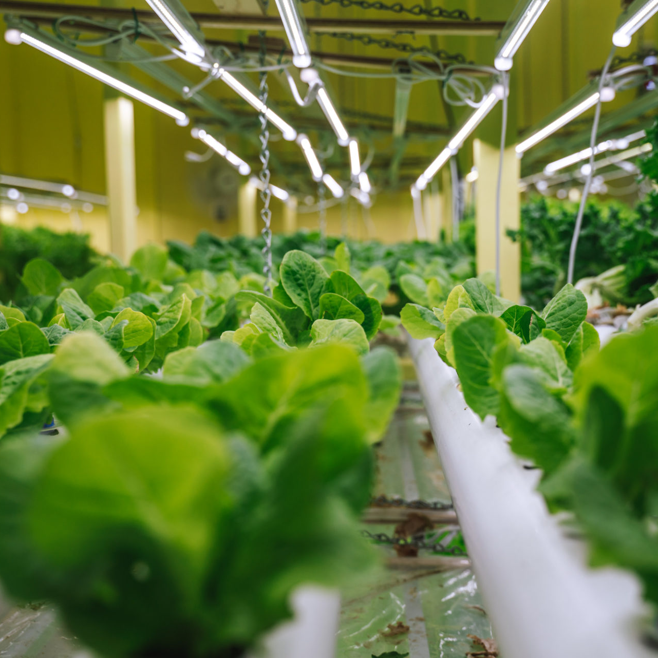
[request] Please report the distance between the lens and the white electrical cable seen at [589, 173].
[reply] 143.8 centimeters
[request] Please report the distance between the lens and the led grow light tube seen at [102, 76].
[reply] 187.2 centimeters
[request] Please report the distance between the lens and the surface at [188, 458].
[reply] 59.5 centimeters
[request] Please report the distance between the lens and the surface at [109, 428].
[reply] 58.8 centimeters
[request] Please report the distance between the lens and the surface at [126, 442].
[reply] 59.2 centimeters
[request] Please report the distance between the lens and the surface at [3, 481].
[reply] 63.2 centimeters
